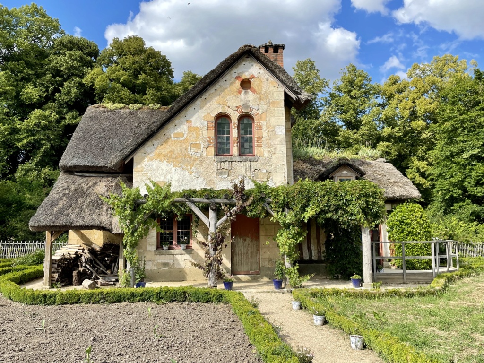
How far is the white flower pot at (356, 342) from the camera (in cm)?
583.2
